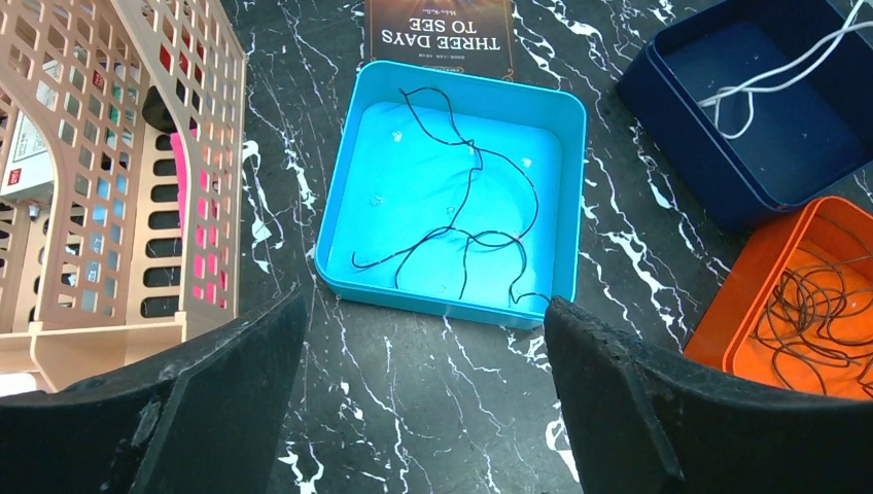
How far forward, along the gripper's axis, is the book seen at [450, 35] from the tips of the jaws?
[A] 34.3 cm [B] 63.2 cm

A

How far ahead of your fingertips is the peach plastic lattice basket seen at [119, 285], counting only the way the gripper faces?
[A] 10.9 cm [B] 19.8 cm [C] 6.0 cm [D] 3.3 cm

A

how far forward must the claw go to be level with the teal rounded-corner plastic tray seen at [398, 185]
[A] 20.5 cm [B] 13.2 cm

A

